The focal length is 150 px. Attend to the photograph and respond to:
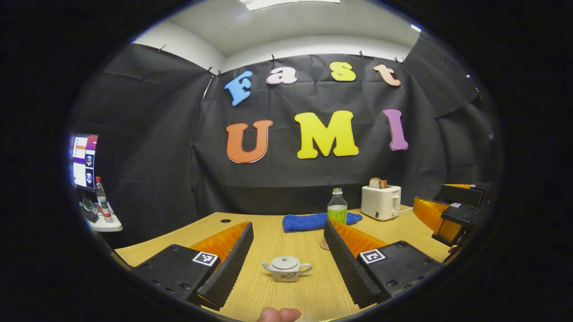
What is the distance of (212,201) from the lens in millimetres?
821

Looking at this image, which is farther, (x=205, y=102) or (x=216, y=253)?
(x=205, y=102)

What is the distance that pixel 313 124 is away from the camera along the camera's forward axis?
2.559 feet

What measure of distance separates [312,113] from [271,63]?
732 mm

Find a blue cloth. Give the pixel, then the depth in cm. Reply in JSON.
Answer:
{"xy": [309, 221], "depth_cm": 56.1}

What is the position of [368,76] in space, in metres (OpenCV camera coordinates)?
(0.615, -0.737, 0.739)

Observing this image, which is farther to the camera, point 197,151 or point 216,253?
point 197,151

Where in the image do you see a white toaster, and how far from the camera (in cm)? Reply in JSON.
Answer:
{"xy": [381, 202], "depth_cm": 47.9}

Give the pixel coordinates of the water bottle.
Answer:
[337, 206]

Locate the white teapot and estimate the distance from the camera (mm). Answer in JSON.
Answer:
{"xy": [286, 268], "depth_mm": 199}

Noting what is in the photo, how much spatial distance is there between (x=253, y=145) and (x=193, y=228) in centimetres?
61.6

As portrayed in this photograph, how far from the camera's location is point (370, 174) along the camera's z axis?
0.68 meters

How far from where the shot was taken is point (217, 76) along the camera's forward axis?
1.01 meters

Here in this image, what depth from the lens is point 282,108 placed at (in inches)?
33.37

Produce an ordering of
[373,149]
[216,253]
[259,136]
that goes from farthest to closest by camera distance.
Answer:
1. [259,136]
2. [373,149]
3. [216,253]

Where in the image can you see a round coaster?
(324, 244)

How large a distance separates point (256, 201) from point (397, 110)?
1.09 m

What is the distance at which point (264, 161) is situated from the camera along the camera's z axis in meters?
0.80

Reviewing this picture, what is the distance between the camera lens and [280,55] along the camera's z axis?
97.6 centimetres

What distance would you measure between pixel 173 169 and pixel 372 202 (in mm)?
1121

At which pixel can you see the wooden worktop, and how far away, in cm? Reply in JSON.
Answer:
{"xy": [269, 241], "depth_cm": 43.1}

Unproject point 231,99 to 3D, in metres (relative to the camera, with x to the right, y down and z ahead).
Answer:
(-0.416, -0.551, 0.939)

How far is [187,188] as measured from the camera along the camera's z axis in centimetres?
76.6
